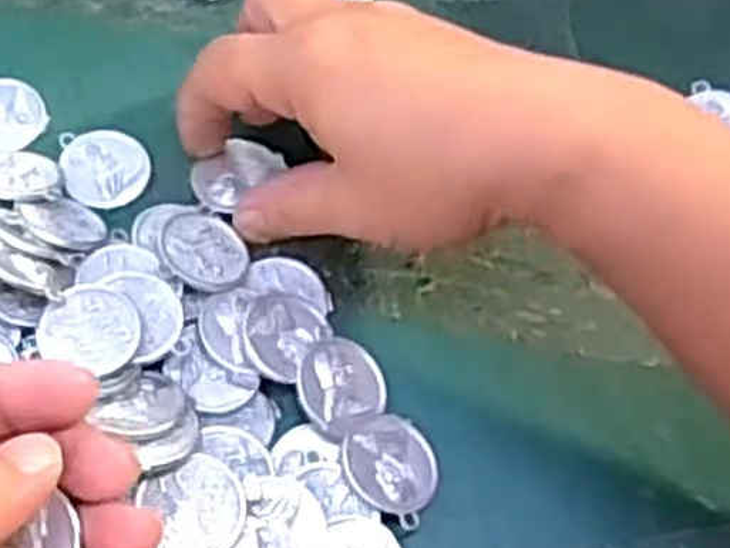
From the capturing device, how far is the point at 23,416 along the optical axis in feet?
0.804

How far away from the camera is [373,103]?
11.32 inches

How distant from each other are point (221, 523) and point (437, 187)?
0.105 meters

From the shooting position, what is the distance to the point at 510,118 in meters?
0.276

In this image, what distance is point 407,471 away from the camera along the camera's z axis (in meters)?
0.316

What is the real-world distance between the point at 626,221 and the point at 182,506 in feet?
0.442

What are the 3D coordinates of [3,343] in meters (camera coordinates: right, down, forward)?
(-0.106, 0.020, 0.306)

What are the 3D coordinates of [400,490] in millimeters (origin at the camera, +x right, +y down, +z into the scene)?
(9, 62, 312)

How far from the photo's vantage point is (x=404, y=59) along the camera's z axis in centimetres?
28.8

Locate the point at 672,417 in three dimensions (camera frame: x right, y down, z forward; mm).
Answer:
(92, 44, 345)

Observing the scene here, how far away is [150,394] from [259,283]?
2.12 inches

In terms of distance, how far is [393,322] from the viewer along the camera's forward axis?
1.116 ft

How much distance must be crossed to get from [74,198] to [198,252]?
46 millimetres

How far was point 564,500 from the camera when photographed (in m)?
0.326

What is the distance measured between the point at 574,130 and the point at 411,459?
0.353 feet

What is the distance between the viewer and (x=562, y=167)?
0.271 meters

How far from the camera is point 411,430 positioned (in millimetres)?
324
